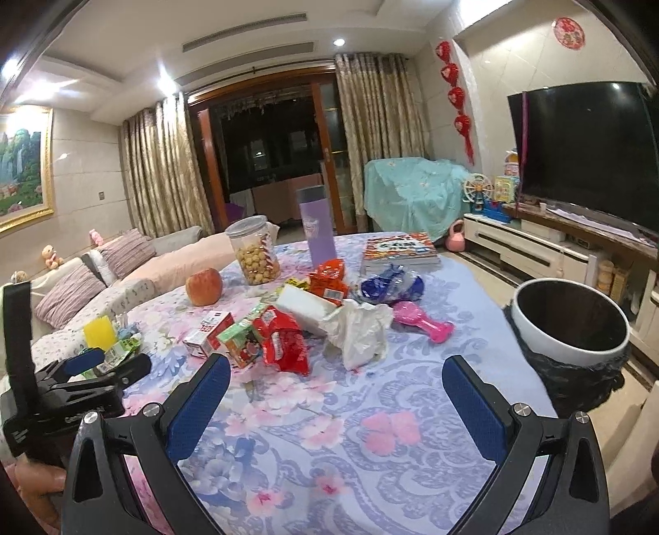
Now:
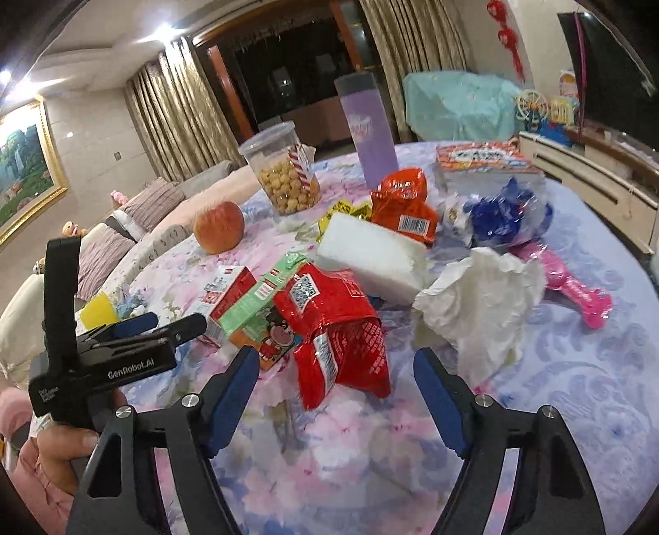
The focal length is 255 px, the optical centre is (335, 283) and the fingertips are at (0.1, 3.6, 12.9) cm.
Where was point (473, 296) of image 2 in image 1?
[346, 321]
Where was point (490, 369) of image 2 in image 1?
[359, 359]
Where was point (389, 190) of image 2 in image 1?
[321, 272]
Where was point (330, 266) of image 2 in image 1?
[282, 309]
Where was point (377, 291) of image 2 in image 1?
[306, 326]
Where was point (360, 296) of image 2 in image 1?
[295, 323]
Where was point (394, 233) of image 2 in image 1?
[319, 298]
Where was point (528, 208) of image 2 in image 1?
[397, 280]
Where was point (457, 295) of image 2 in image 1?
[340, 322]
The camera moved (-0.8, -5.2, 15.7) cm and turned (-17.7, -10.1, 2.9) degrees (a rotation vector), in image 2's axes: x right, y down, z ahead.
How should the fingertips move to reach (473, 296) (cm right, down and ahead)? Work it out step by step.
In image 1: (346, 321)
Lens distortion: too large to triangulate
Estimated depth ≈ 11.5 cm
Right of the camera ≈ 7.0 cm
Down from the camera ≈ 0.7 cm
Offset = (right, down, depth) − fingertips = (7.0, 0.7, 11.5) − (0.1, 3.6, 12.9) = (6.9, -2.9, -1.4) cm
Would the fingertips close on that exact spot? no
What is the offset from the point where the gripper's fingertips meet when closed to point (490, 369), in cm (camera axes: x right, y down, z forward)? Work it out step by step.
In image 1: (359, 359)
Lens distortion: too large to triangulate
Estimated depth ≈ 11.8 cm
Right of the camera ≈ 8.8 cm
Down from the camera ≈ 4.9 cm
Offset = (right, down, depth) − fingertips = (8.8, 4.9, 11.8) − (0.1, 3.6, 12.9) = (8.7, 1.3, -1.1) cm
Would the fingertips close on that exact spot? no
